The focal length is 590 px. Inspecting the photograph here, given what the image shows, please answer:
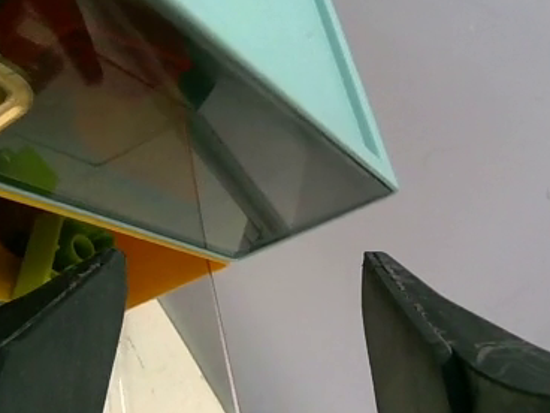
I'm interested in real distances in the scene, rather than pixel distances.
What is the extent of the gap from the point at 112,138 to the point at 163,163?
0.070 feet

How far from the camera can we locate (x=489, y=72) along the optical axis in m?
0.40

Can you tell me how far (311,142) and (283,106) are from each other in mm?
23

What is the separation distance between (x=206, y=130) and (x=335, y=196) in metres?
0.07

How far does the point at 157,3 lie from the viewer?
0.12 meters

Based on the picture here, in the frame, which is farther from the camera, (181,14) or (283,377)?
(283,377)

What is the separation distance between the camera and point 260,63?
0.488 feet

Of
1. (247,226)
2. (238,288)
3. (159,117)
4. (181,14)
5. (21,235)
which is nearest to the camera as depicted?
(181,14)

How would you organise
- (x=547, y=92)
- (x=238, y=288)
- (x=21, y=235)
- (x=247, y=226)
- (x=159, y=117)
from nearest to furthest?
1. (x=159, y=117)
2. (x=247, y=226)
3. (x=21, y=235)
4. (x=547, y=92)
5. (x=238, y=288)

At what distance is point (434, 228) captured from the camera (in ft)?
1.47

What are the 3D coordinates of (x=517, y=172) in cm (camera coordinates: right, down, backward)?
(17.3, -2.4, -42.1)

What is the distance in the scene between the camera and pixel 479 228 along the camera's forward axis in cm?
44.1

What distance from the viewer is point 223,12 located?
143mm

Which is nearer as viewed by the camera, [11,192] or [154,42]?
[154,42]

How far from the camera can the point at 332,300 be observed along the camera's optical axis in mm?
489

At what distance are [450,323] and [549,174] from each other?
1.191ft

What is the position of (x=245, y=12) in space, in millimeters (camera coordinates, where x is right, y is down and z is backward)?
(-8, -54, -161)

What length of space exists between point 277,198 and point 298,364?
1.112ft

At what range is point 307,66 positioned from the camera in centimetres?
19.1

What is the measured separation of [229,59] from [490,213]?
34.6 cm

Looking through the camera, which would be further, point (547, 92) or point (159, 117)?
point (547, 92)

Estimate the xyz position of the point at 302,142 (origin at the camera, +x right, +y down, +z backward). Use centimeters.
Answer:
(0.8, -1.9, -17.9)

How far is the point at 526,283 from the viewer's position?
0.45 m
